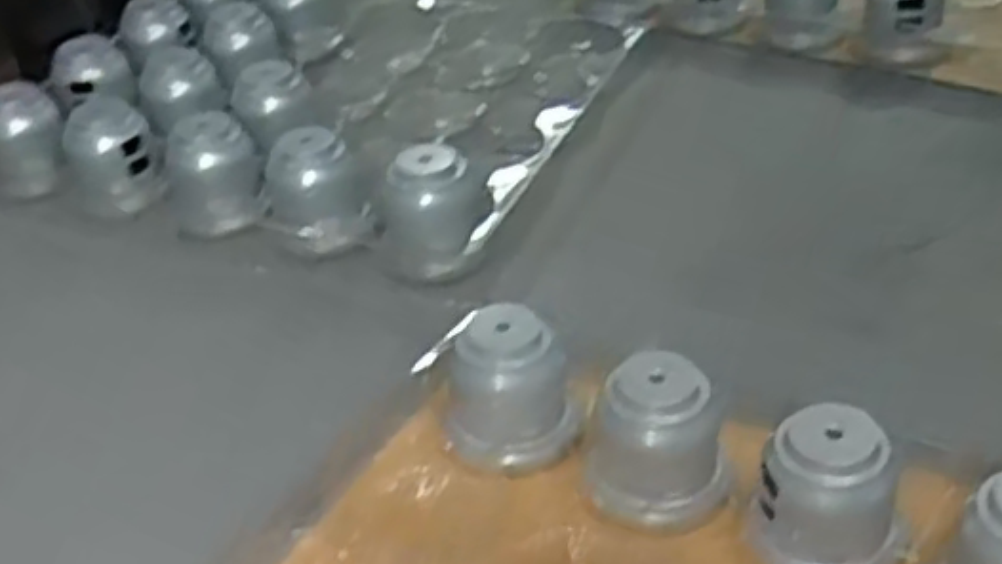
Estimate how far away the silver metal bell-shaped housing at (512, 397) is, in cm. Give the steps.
Edges: (512, 302), (512, 472)
True size: about 10.7 cm
Size in the image = 472 - 302 = 170 px
Focal length: about 1140 px
Distance = focal length * true size / size in the image = 1140 * 10.7 / 170 = 71.8 cm
